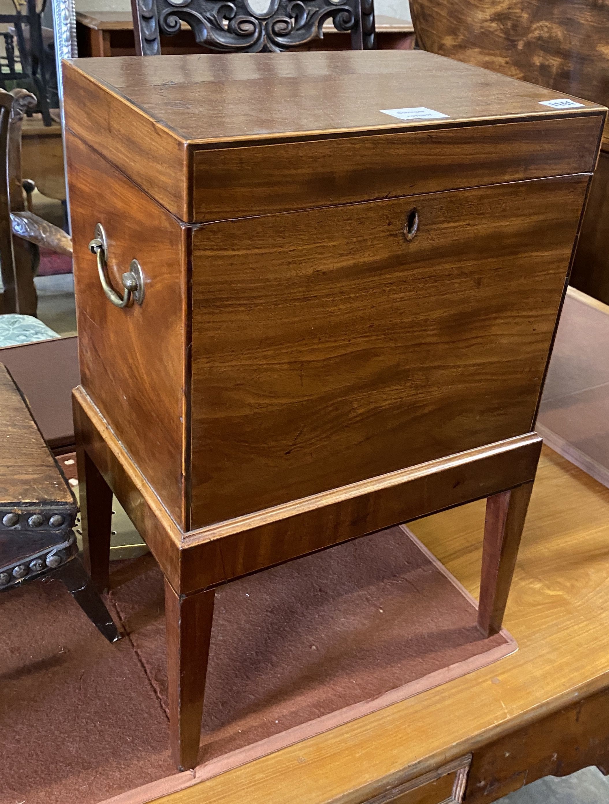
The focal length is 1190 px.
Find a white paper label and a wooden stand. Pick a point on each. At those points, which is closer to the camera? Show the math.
White paper label: at (414, 113), depth ≈ 119.3 cm
Wooden stand: at (286, 538), depth ≈ 131.5 cm
Comparison: 119.3 < 131.5
Answer: white paper label
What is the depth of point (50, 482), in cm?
130.1
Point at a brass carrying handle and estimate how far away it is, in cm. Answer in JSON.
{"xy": [127, 277], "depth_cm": 122.9}
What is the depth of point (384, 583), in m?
1.716
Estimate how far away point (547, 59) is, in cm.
161.9
